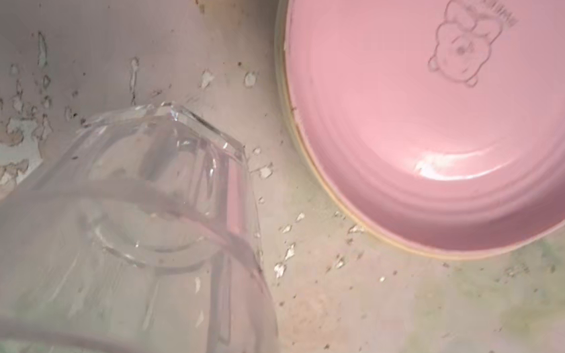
**Question:** Need depth of the spot at x=25, y=54 from the camera.
**Answer:** Approx. 22.3 centimeters

**Question:** Can you tell how far the spot at x=248, y=124 is from the camera?
**Answer:** Approx. 24.8 centimeters

**Question:** The spot at x=537, y=286 and the spot at x=157, y=55: which of them is farther from the lens?
**Answer:** The spot at x=537, y=286

